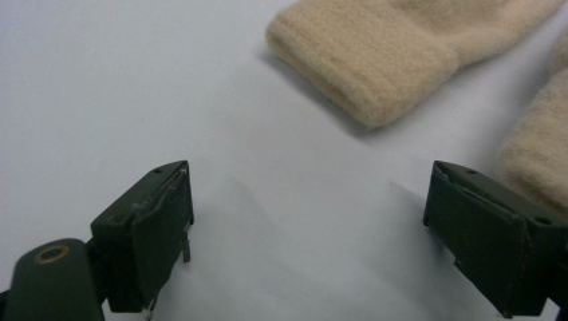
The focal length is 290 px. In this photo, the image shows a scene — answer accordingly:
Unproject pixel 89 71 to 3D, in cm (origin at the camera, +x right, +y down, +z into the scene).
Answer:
(-9.5, -4.4, 14.2)

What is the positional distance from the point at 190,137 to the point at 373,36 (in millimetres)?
89

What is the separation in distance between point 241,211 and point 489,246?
73 mm

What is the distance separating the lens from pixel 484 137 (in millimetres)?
120

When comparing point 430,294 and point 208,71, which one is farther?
point 208,71

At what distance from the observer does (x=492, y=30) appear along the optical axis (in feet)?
0.451

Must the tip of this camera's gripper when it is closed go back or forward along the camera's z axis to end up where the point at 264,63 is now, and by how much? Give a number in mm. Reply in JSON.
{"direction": "forward", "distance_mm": 31}

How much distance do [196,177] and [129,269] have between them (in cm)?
5.4

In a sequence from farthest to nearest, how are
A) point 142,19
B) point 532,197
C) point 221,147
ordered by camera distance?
point 142,19 → point 221,147 → point 532,197

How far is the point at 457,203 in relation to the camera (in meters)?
0.075

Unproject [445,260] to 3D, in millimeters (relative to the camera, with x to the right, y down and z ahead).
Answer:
(54, 33, 96)

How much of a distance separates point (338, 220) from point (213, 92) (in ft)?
0.261

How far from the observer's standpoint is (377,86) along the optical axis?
11.3cm

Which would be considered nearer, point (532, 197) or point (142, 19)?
point (532, 197)

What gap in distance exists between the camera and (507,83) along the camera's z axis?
0.135 meters

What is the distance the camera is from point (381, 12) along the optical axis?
13.2cm

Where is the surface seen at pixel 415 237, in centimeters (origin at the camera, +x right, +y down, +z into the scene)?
(4.6, 2.6, 10.0)

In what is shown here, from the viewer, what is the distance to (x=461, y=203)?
0.243ft

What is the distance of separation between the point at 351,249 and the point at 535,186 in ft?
0.195

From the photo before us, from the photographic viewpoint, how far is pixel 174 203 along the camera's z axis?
0.257 feet

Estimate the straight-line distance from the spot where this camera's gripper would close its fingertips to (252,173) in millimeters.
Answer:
21

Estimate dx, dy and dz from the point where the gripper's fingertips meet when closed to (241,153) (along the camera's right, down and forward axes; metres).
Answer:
(-0.026, -0.012, 0.005)

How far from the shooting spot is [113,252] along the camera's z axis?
0.198 ft

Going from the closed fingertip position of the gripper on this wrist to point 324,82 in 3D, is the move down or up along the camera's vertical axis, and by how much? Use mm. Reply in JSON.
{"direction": "up", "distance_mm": 42}

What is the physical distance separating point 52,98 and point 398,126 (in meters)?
0.157

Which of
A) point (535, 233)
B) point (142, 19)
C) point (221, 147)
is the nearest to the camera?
point (535, 233)

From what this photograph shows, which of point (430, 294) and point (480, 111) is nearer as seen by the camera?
point (430, 294)
